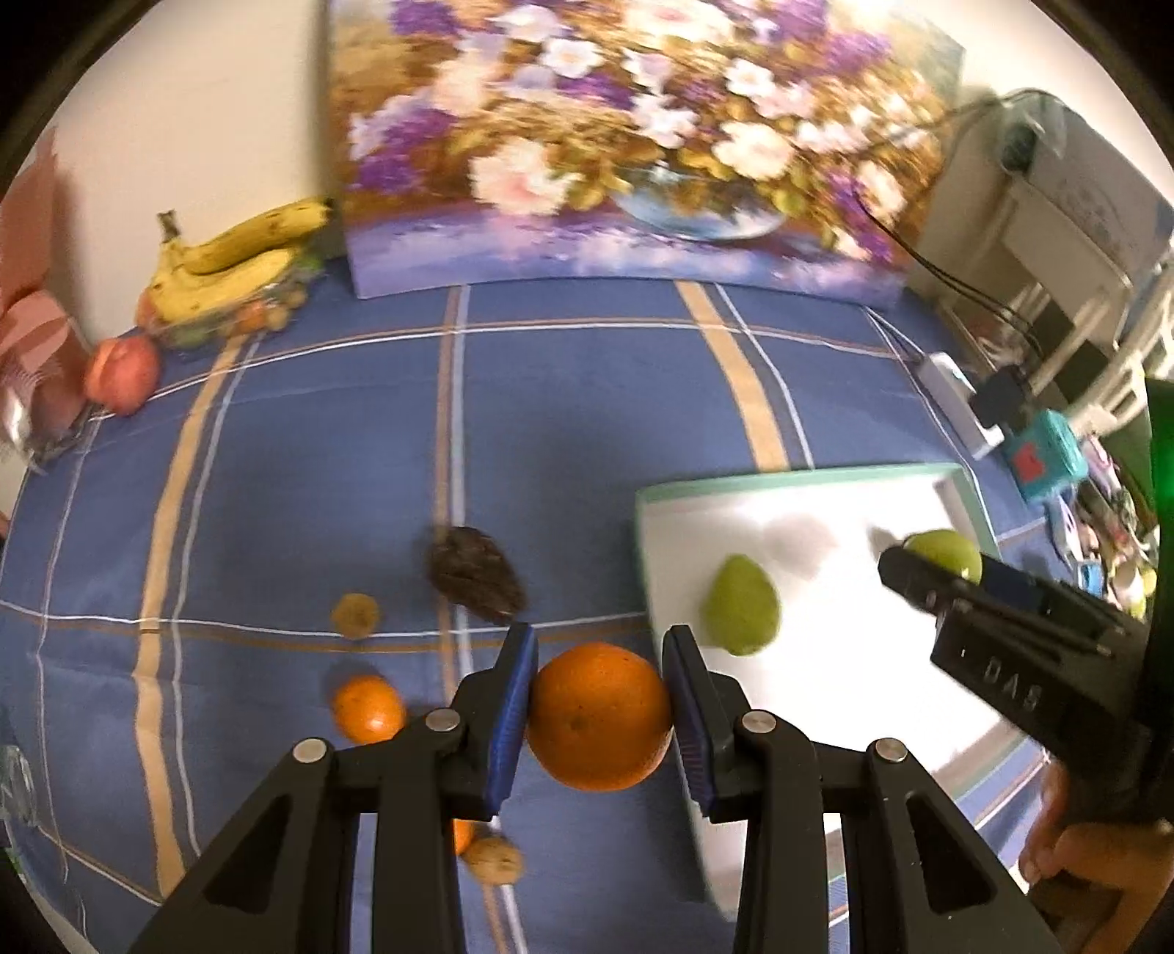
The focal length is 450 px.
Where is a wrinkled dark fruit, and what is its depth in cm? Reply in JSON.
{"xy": [470, 571], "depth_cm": 21.3}
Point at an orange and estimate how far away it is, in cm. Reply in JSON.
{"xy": [601, 713], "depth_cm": 9.1}
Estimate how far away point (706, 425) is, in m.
0.298
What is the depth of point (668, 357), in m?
0.325
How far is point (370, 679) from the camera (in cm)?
18.9
